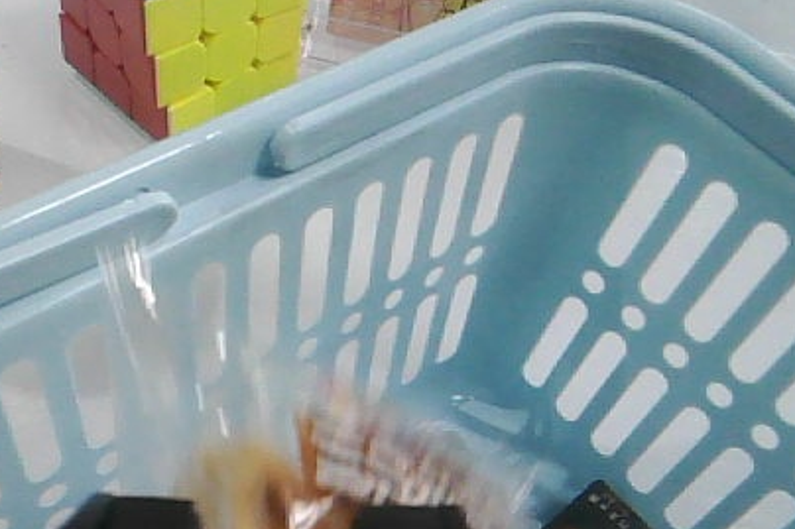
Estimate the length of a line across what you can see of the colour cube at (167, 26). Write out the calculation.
True size ≈ 12.8 cm
Edges: (61, 26), (302, 26)
Apparent size = 302 - 61 = 241 px
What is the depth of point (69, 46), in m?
0.519
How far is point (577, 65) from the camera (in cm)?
30.0
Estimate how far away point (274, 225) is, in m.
0.271
